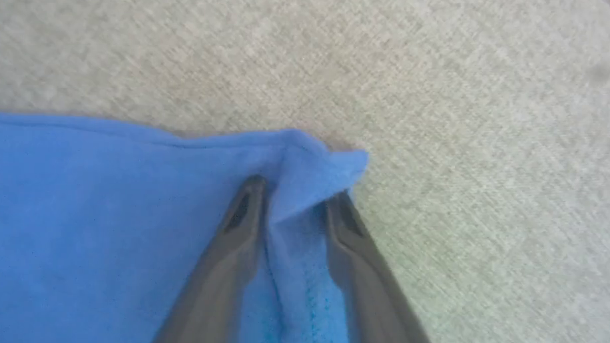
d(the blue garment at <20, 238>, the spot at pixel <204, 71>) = 6.5 cm
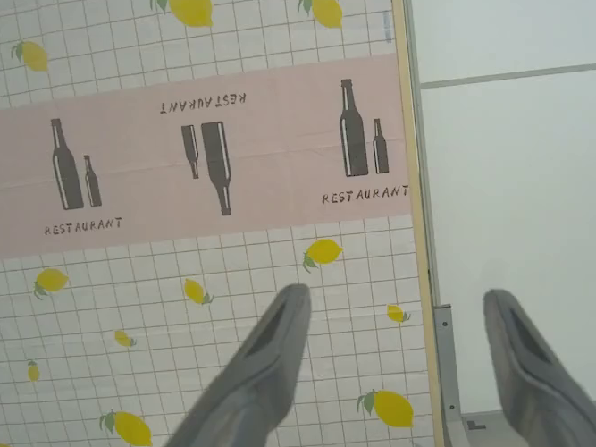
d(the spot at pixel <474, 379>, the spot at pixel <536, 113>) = 66.8 cm
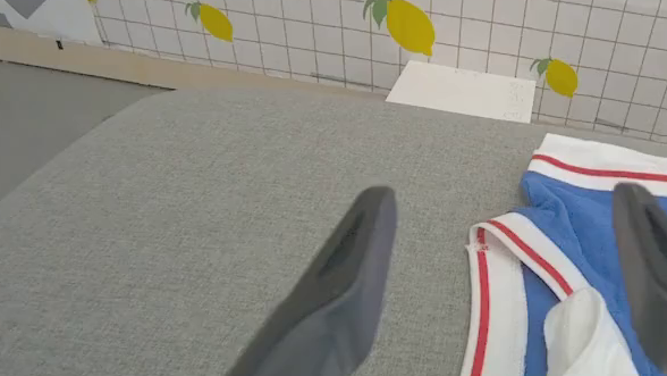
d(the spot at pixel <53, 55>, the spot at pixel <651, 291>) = 131.8 cm
